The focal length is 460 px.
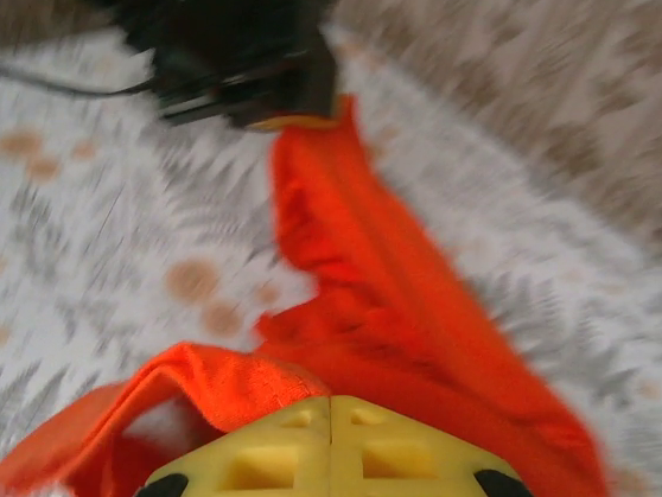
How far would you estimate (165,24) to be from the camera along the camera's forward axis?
17.5 cm

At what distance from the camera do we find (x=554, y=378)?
35.6 cm

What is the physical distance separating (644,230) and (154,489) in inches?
22.24

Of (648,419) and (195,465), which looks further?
(648,419)

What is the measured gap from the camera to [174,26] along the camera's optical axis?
177 mm

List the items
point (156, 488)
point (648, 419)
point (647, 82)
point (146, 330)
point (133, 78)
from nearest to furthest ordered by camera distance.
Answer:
point (156, 488)
point (146, 330)
point (648, 419)
point (647, 82)
point (133, 78)

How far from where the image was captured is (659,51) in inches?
16.54

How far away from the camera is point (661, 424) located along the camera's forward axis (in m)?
0.350

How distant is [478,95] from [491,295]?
0.297m

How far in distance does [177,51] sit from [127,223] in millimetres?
221

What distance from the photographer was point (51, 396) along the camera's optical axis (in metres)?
0.284

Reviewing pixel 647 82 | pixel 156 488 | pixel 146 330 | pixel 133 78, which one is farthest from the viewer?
pixel 133 78

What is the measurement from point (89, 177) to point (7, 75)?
17.8 cm

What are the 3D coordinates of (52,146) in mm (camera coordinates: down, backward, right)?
(-93, -412, -253)

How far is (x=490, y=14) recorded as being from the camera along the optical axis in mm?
521

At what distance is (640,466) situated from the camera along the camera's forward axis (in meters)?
0.326

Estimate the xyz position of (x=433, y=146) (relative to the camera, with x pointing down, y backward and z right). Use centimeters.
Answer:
(-11.3, -51.2, 11.3)

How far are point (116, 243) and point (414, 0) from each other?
1.553 ft

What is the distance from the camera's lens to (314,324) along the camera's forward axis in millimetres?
334

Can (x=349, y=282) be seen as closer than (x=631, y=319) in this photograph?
Yes

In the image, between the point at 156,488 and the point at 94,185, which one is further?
the point at 94,185

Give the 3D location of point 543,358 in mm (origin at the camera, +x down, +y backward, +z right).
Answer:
(87, -366, 168)

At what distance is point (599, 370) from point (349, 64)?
0.442 meters
